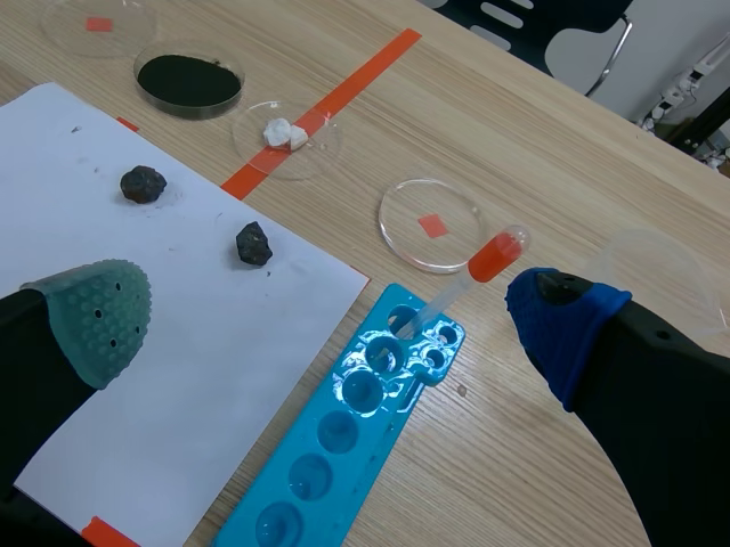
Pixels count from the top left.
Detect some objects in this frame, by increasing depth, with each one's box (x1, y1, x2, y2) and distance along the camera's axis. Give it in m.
- plastic pipette: [397, 226, 530, 338]; 0.164 m
- blue test tube rack: [212, 284, 465, 547]; 0.186 m
- white paper sheet: [0, 84, 366, 547]; 0.292 m
- black rock: [236, 222, 273, 267]; 0.298 m
- black rock: [120, 165, 167, 204]; 0.302 m
- white rock: [263, 119, 292, 148]; 0.359 m
- white rock: [290, 125, 309, 150]; 0.364 m
- clear petri dish: [379, 178, 488, 274]; 0.364 m
- black powder: [137, 55, 242, 107]; 0.375 m
- clear petri dish: [133, 40, 244, 120]; 0.378 m
- clear petri dish: [233, 100, 341, 180]; 0.379 m
- clear petri dish: [41, 0, 156, 57]; 0.387 m
- clear petri dish: [581, 229, 727, 340]; 0.401 m

